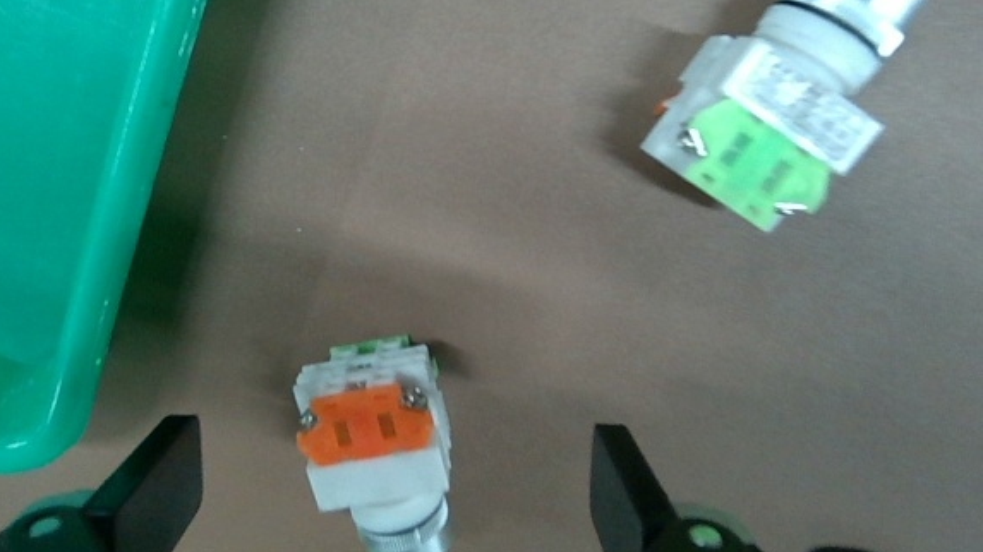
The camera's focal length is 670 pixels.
Right now, the orange block seen at (x=376, y=451) is 1.2cm from the gripper tips.
Horizontally, the green tray seen at (x=6, y=50) is offset from the gripper to the left.
Aligning the fingers with the green tray seen at (x=6, y=50), as seen in the wrist camera, takes a vertical move of 10.4cm up.
Along the gripper's pointing direction, the green tray seen at (x=6, y=50) lies ahead of the fingertips by 2.0cm.
